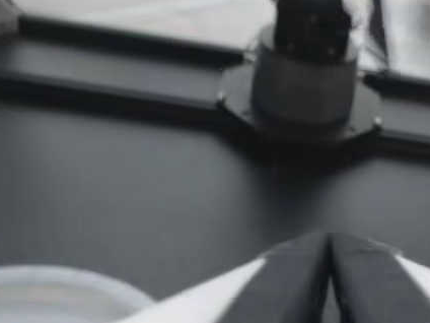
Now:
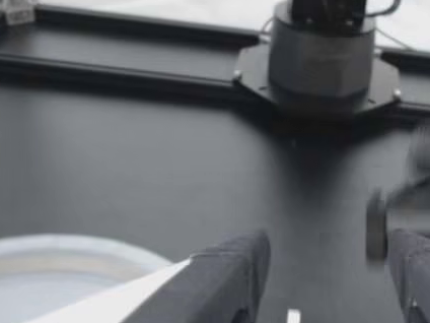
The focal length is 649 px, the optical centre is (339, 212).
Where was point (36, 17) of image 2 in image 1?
[19, 28]
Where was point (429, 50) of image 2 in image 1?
[413, 72]
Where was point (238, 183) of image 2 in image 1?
[220, 211]
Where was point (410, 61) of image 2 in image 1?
[392, 86]
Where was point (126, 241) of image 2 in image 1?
[107, 271]
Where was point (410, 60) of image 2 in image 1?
[392, 85]
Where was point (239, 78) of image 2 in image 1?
[223, 101]
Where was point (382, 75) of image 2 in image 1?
[364, 103]
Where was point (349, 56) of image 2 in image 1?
[332, 85]
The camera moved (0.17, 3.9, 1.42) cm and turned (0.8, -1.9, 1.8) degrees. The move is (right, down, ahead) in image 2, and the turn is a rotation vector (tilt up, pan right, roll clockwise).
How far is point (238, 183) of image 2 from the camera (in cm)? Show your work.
Same point in image 1: (220, 211)
Lens distortion: small
Corrected for the turn = (220, 211) rotated by (-0.8, 1.9, -1.8) degrees = (242, 223)
Parallax in y = 223 - 183 = 40 px
Pixels from centre = 223 - 212 = 11 px
Depth = (focal length * move down - pixels from centre * move ahead) / parallax = (649 * 3.9 - 11 * 1.42) / 40 = (2531.1 - 15.62) / 40 = 2515.48 / 40 = 62.9 cm
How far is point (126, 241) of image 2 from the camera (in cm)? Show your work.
Same point in image 1: (107, 271)
Lens distortion: small
Corrected for the turn = (107, 271) rotated by (-0.8, 1.9, -1.8) degrees = (133, 286)
Parallax in y = 286 - 241 = 45 px
Pixels from centre = 286 - 212 = 74 px
Depth = (focal length * move down - pixels from centre * move ahead) / parallax = (649 * 3.9 - 74 * 1.42) / 45 = (2531.1 - 105.08) / 45 = 2426.02 / 45 = 53.9 cm
